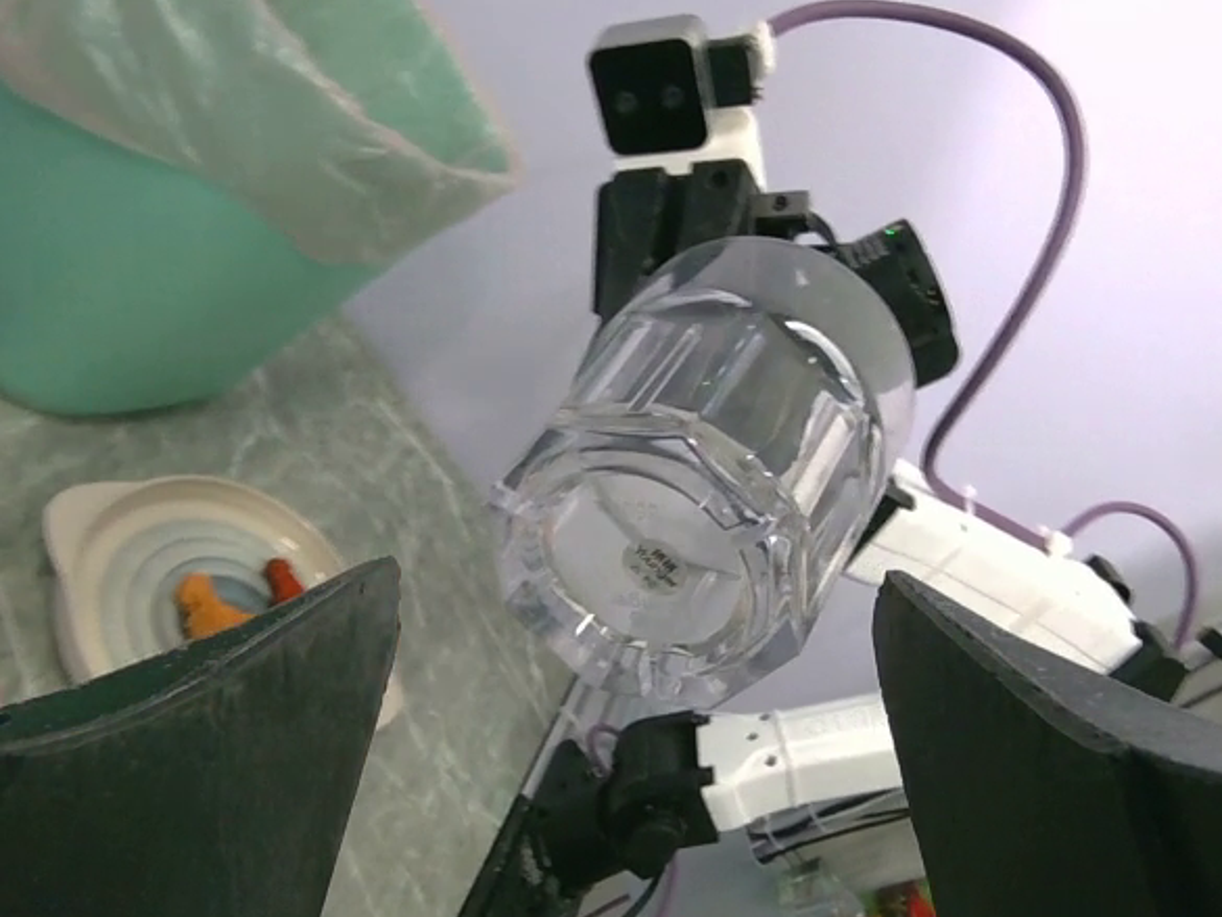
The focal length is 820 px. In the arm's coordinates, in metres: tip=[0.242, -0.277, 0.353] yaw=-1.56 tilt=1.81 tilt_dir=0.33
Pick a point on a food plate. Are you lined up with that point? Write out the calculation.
Food plate: pixel (122, 542)
Spot straight below the gripper: (633, 582)
Error right in the image ≈ -0.064 m
Error up in the image ≈ 0.243 m
Image right, in the arm's axes = (cos(yaw), sin(yaw)) = (cos(-1.56), sin(-1.56)) = (0.011, -1.000)
Image up, in the arm's axes = (-sin(yaw), cos(yaw)) = (1.000, 0.011)
Move = error right × image right + error up × image up = -0.064 × (0.011, -1.000) + 0.243 × (1.000, 0.011) = (0.242, 0.067) m
Target = tip + move = (0.242, -0.277) + (0.242, 0.067) = (0.484, -0.210) m
Length of the move = √(0.242² + 0.067²) = 0.251 m
Lined up (within 0.02 m)? 0.251 ≥ 0.02, so no
